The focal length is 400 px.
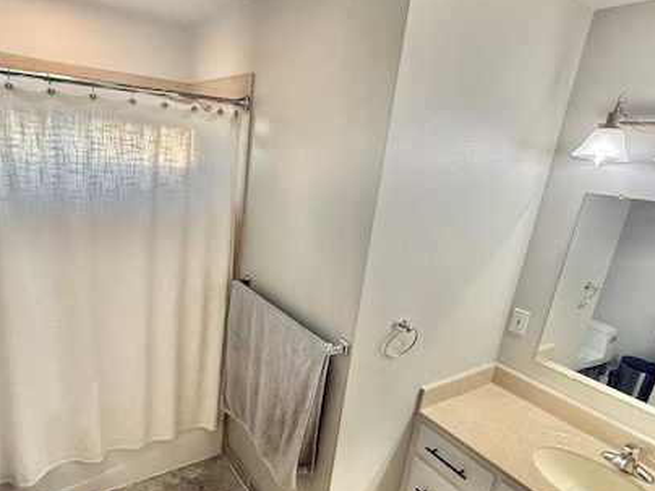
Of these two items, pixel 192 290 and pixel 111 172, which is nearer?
pixel 111 172

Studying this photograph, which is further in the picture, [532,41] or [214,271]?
[214,271]

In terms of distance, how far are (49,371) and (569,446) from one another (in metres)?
2.02

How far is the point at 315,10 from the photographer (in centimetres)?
142

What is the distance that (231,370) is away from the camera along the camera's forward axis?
6.17ft

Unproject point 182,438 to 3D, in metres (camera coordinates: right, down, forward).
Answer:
(-0.80, 1.05, 2.01)

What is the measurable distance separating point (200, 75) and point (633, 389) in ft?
7.64

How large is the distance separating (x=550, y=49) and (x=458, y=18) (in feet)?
1.65

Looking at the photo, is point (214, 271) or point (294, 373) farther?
point (214, 271)

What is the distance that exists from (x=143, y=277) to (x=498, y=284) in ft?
4.88

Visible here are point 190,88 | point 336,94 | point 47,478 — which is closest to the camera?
point 336,94

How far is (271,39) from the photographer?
1614mm

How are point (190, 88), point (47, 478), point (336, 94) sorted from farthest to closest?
point (190, 88)
point (47, 478)
point (336, 94)

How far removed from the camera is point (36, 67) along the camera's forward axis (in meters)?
1.72

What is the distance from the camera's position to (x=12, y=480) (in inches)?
58.0

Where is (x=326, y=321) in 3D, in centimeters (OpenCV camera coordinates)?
(-2, 28, 142)

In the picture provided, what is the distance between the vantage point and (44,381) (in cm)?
145

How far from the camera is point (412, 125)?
4.07ft

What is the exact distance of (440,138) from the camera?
1.32 m

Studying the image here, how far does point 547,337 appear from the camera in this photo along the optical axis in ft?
5.75

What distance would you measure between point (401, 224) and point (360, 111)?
368 mm

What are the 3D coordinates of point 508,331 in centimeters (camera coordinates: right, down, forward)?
(78, 39, 185)

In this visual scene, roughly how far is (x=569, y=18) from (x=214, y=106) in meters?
1.31
